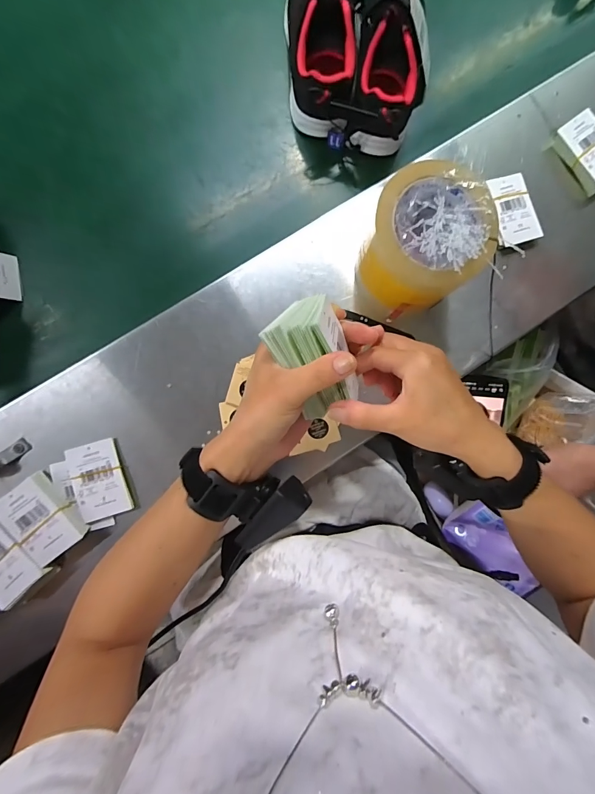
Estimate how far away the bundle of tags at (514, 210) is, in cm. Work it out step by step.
Edges: (506, 175), (522, 244)
Actual span ≈ 8.2 cm
Span in pixels = √((522 - 506)² + (244 - 175)²) = 71 px
Focal length ≈ 360 px
Depth = focal length · actual span / span in pixels = 360 · 8.2 / 71 = 41.6 cm
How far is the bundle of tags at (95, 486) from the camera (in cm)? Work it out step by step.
Edges: (86, 444), (109, 518)
Actual span ≈ 8.0 cm
Span in pixels = √((109 - 86)² + (518 - 444)²) = 77 px
Depth = focal length · actual span / span in pixels = 360 · 8.0 / 77 = 37.4 cm
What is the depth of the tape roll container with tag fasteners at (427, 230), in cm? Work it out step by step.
Edges: (427, 160), (427, 308)
Actual span ≈ 14.4 cm
Span in pixels = 308 - 160 = 148 px
Depth = focal length · actual span / span in pixels = 360 · 14.4 / 148 = 35.0 cm
